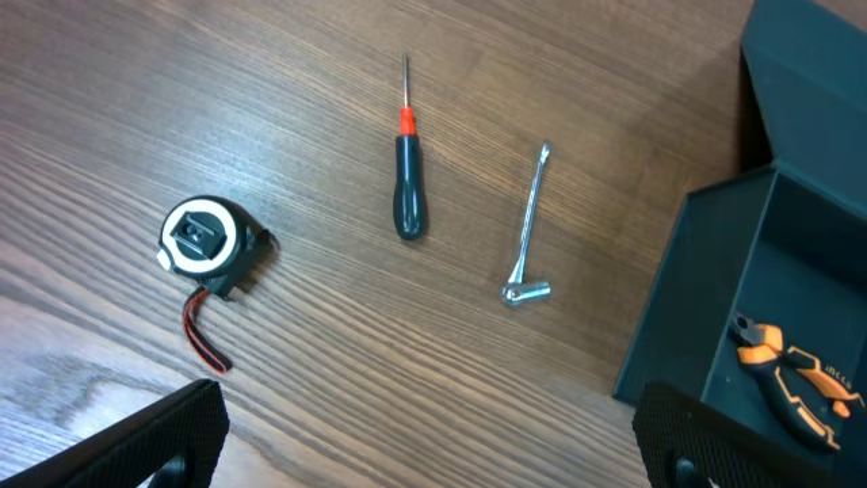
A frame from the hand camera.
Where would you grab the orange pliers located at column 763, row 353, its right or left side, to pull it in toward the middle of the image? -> left
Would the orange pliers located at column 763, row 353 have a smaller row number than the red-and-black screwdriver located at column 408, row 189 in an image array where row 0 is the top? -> no
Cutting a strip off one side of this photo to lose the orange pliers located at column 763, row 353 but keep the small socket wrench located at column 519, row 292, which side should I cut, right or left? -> right
